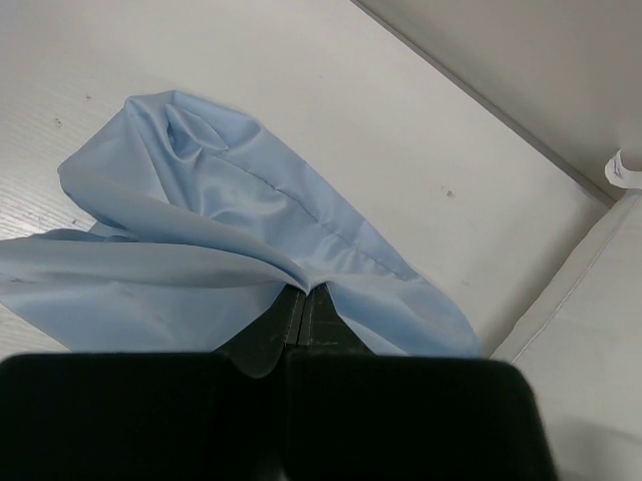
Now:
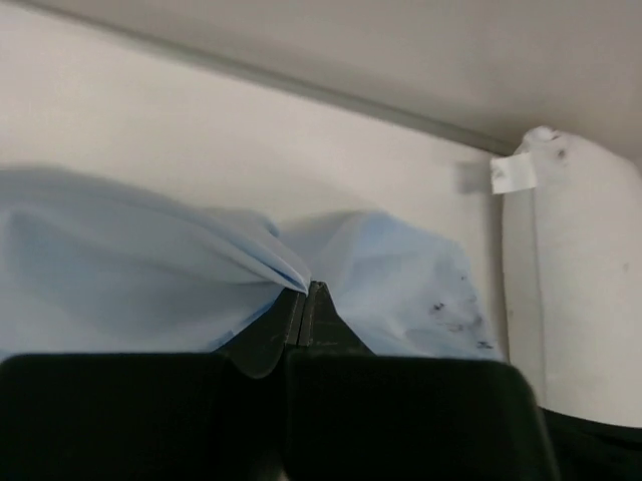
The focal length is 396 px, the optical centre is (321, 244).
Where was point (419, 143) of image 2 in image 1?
[503, 136]
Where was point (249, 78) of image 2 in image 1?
[368, 14]
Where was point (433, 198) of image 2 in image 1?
[504, 190]
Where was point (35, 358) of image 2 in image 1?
on the gripper
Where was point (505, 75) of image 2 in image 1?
[606, 67]
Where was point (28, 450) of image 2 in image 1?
on the gripper
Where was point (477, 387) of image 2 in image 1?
on the gripper
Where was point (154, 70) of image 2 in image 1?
out of view
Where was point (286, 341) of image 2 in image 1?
on the gripper
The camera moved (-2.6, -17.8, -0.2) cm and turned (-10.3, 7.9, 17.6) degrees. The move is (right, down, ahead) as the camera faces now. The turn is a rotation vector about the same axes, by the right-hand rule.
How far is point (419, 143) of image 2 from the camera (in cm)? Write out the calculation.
Match in image 1: (503, 136)
Lens distortion: small
With the camera's turn undone = (503, 136) rotated by (10.3, -7.9, -17.6) degrees = (400, 18)
Disparity in y = 18 − 143 = -125 px
Pixels from centre = 18 − 244 = -226 px
Depth = (focal length × move down − pixels from centre × move ahead) ÷ disparity = (396 × (-17.8) − (-226) × (-0.2)) ÷ (-125) = (-7048.8 − 45.2) ÷ (-125) = -7094 ÷ (-125) = 56.8 cm
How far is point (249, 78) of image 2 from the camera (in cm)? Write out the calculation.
Match in image 1: (368, 14)
Lens distortion: small
With the camera's turn undone = (368, 14) rotated by (10.3, -7.9, -17.6) degrees = (223, -90)
Disparity in y = -90 − 78 = -168 px
Pixels from centre = -90 − 244 = -334 px
Depth = (focal length × move down − pixels from centre × move ahead) ÷ disparity = (396 × (-17.8) − (-334) × (-0.2)) ÷ (-168) = (-7048.8 − 66.8) ÷ (-168) = -7115.6 ÷ (-168) = 42.4 cm
